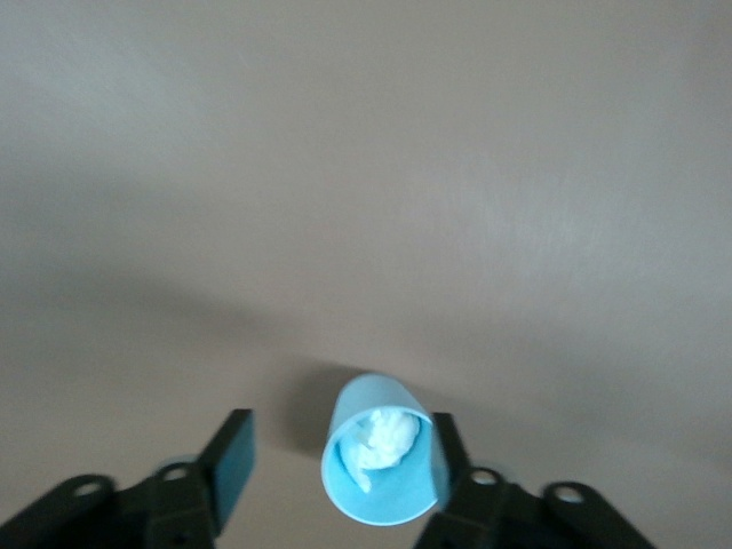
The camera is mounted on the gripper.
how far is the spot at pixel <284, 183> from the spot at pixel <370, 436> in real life 186 mm
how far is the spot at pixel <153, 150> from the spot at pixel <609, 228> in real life 331 mm
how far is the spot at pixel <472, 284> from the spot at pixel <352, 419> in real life 133 mm
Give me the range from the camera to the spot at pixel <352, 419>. 269 mm
